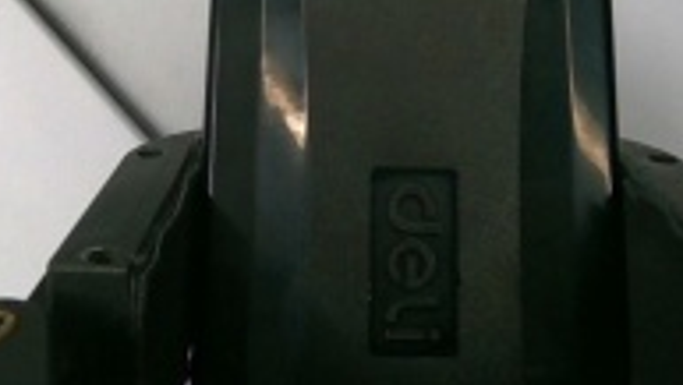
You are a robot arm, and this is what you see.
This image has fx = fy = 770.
Question: What's the depth to the black board eraser at 412,132?
Answer: 7.7 cm

Question: If I'm looking through this camera, how far away is pixel 422,206?
Answer: 7.6 cm

Question: Is pixel 585,188 more distant from the camera than 4.8 cm?
Answer: yes

Question: Work out how far pixel 61,305 is from the camera's viewpoint.
Answer: 6.3 cm

Question: I'd like to know the distance between pixel 185,312 and the black board eraser at 412,132.
Answer: 2.9 cm

Question: please estimate depth for pixel 306,287
Answer: 7.5 cm

Question: For this image, determine the depth of pixel 334,383.
Answer: 7.5 cm

Question: Given 5.2 cm, is pixel 369,319 nearer the camera than that?
Answer: no

